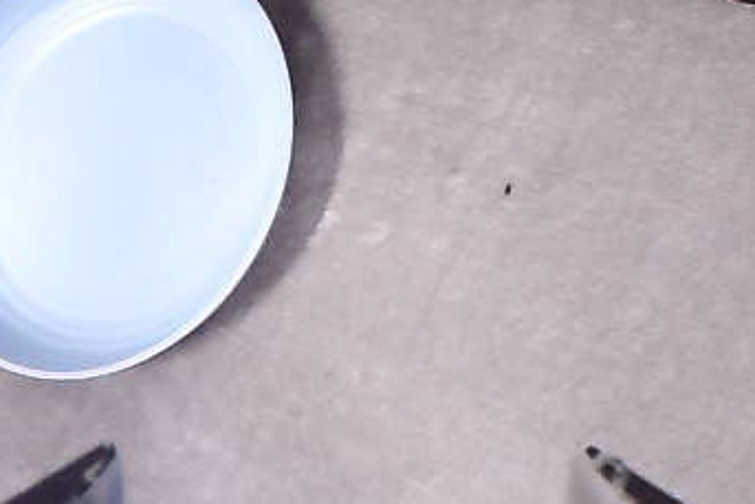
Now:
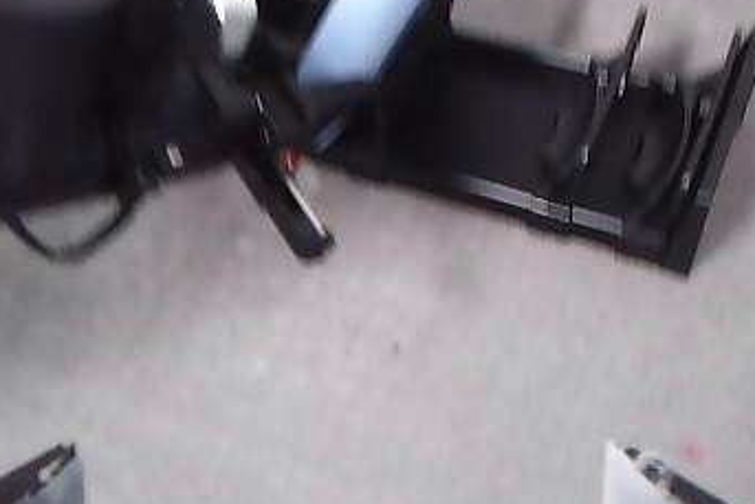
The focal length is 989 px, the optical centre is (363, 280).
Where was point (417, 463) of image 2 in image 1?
[534, 353]
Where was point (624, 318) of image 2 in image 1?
out of view
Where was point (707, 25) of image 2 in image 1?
out of view
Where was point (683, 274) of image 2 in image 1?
out of view
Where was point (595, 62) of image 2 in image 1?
out of view
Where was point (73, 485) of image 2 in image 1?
on the gripper
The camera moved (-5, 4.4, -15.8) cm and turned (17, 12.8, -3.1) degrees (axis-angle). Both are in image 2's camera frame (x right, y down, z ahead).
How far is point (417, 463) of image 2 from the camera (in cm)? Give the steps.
In image 1: (534, 353)
Lens distortion: small
With the camera's turn undone = (534, 353) rotated by (-17, -12.8, 3.1) degrees = (301, 666)
Disparity in y = 666 − 463 = 203 px
Pixels from centre = 666 − 280 = 386 px
Depth = (focal length × move down − pixels from centre × move ahead) / disparity = (989 × 4.4 − 386 × (-15.8)) / 203 = (4351.6 − (-6098.8)) / 203 = 10450.4 / 203 = 51.5 cm
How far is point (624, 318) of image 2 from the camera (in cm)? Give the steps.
In image 1: out of view, so can't triangulate
Estimated depth ≈ 53.5 cm
